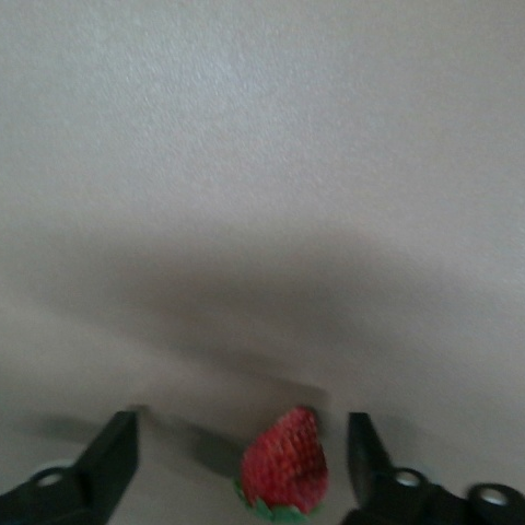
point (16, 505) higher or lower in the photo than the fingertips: lower
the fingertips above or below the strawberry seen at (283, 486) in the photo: above
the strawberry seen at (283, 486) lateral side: right
